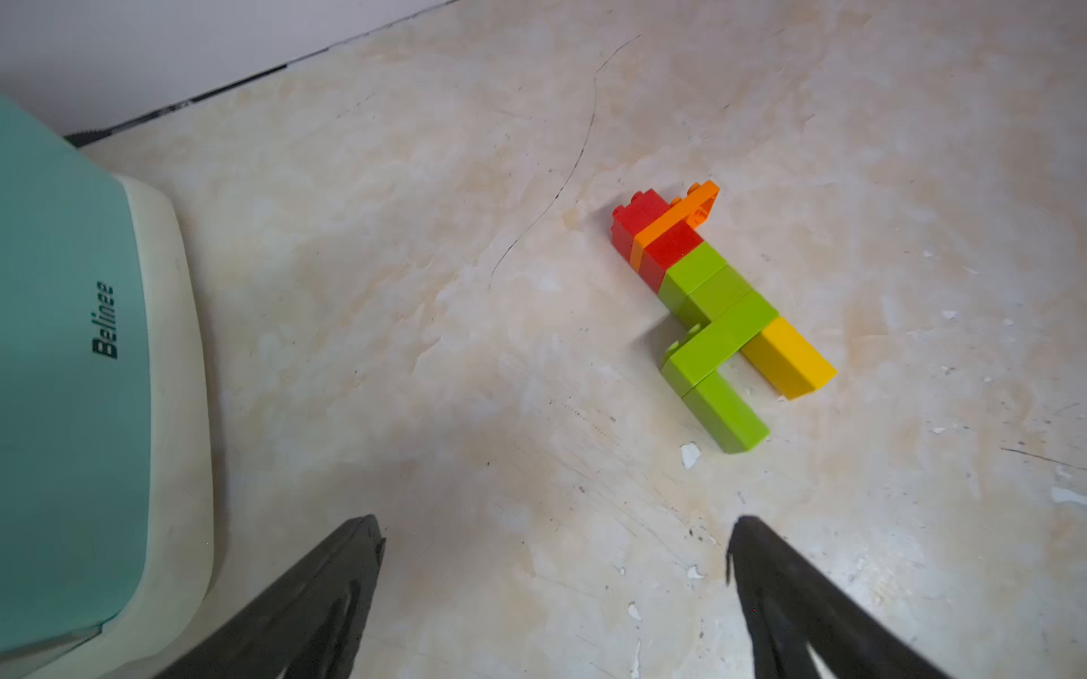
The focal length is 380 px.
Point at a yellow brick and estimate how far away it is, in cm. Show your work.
Position in the image: (779, 352)
Edge pixels: (769, 381), (808, 342)
Size in the image = √((808 - 769)² + (381 - 342)²) = 55 px
Real size ≈ 3.0 cm
Distance from the camera = focal length × real size / size in the image = 380 × 3.0 / 55 = 20.7 cm
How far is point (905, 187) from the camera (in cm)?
28.7
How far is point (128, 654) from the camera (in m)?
0.166
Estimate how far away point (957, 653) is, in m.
0.181
